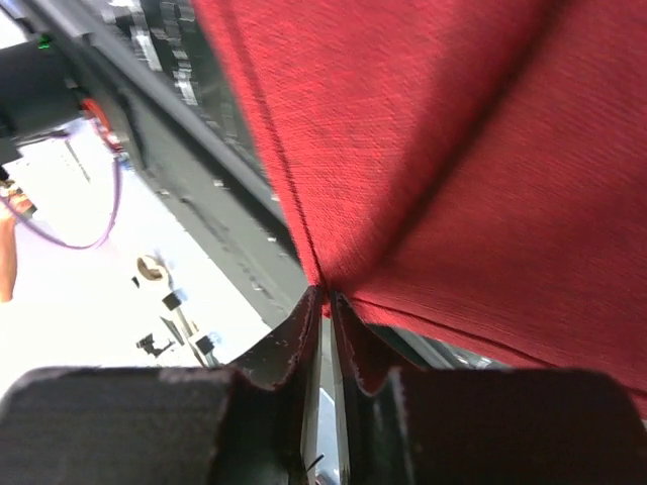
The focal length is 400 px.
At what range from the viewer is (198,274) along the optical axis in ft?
1.449

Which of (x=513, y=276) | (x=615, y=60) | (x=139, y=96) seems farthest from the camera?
(x=139, y=96)

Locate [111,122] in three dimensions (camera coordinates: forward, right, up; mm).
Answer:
(321, -176, 101)

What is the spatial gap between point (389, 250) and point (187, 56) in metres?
0.128

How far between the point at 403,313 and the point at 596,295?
0.067m

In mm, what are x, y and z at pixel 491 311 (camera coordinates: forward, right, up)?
(114, 47, -19)

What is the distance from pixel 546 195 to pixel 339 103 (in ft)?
0.189

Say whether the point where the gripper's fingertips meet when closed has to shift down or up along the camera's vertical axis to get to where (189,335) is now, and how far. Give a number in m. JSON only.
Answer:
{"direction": "down", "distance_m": 0.163}

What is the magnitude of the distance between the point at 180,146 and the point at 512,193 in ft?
0.684

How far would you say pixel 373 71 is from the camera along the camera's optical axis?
0.094 meters

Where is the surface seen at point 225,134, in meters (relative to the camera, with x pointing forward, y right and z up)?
(0.190, -0.049, 0.054)

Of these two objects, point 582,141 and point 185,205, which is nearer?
point 582,141

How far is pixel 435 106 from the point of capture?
0.087 m

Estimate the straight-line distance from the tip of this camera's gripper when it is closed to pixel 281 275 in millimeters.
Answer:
86

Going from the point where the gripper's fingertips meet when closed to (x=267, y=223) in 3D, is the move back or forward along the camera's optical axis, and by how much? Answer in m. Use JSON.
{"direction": "forward", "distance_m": 0.065}

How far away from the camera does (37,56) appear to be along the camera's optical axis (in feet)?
0.973

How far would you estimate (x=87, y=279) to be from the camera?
2.131 metres

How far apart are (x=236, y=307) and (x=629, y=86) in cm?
35.5

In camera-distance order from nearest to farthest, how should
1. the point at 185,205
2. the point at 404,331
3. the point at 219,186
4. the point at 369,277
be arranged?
the point at 369,277 < the point at 404,331 < the point at 219,186 < the point at 185,205

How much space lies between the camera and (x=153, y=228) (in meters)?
0.502

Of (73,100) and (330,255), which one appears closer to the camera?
(330,255)

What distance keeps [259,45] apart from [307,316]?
0.080 meters

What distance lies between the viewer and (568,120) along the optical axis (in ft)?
0.234

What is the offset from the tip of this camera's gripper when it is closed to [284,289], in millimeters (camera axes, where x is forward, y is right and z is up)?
(91, -24, -6)

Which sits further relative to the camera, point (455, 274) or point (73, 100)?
point (73, 100)

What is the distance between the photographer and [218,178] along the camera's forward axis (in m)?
0.228

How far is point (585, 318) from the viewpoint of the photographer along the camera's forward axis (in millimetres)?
93
